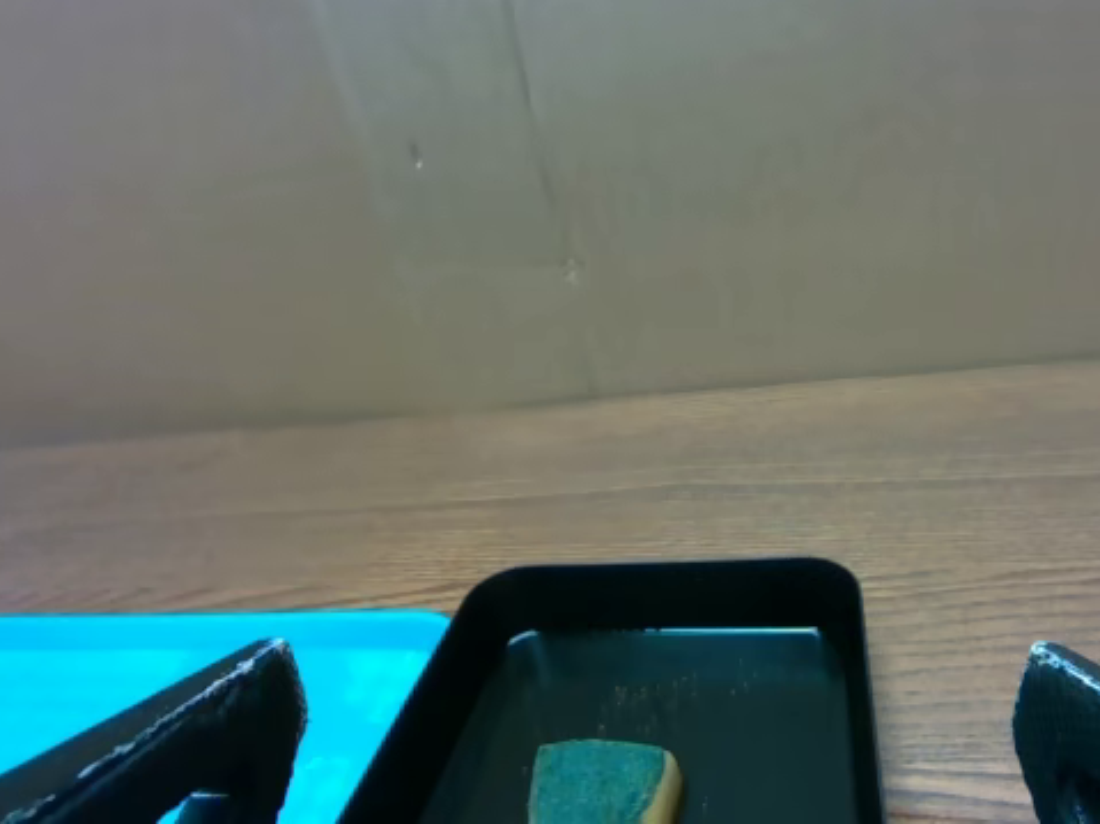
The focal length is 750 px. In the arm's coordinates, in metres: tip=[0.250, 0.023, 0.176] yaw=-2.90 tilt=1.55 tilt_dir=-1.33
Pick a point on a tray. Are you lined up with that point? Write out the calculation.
Tray: pixel (694, 659)
Going straight down, the gripper lands: below the picture
Gap right in the picture ≈ -0.012 m
Gap up in the picture ≈ 0.194 m
Picture right, in the arm's axes = (cos(yaw), sin(yaw)) = (cos(-2.90), sin(-2.90)) = (-0.971, -0.239)
Picture up, in the arm's axes = (-sin(yaw), cos(yaw)) = (0.239, -0.971)
Move = gap right × picture right + gap up × picture up = -0.012 × (-0.971, -0.239) + 0.194 × (0.239, -0.971) = (0.058, -0.186) m
Goal = tip + move = (0.250, 0.023) + (0.058, -0.186) = (0.308, -0.163) m
Length of the move = √(0.058² + (-0.186)²) = 0.195 m
Lined up (within 0.02 m)? 0.195 ≥ 0.02, so no
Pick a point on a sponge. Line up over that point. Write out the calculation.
Sponge: pixel (607, 781)
Going straight down, the gripper lands: below the picture
Gap right in the picture ≈ -0.043 m
Gap up in the picture ≈ 0.110 m
Picture right, in the arm's axes = (cos(yaw), sin(yaw)) = (cos(-2.90), sin(-2.90)) = (-0.971, -0.239)
Picture up, in the arm's axes = (-sin(yaw), cos(yaw)) = (0.239, -0.971)
Move = gap right × picture right + gap up × picture up = -0.043 × (-0.971, -0.239) + 0.110 × (0.239, -0.971) = (0.068, -0.097) m
Goal = tip + move = (0.250, 0.023) + (0.068, -0.097) = (0.318, -0.074) m
Length of the move = √(0.068² + (-0.097)²) = 0.118 m
Lined up before moving (within 0.02 m)? 0.118 ≥ 0.02, so no
